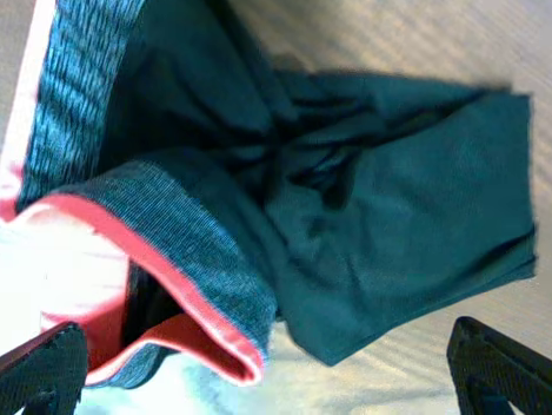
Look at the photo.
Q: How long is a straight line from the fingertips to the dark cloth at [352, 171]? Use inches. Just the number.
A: 5.9
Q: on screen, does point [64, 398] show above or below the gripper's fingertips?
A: below
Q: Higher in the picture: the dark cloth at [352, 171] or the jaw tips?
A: the dark cloth at [352, 171]
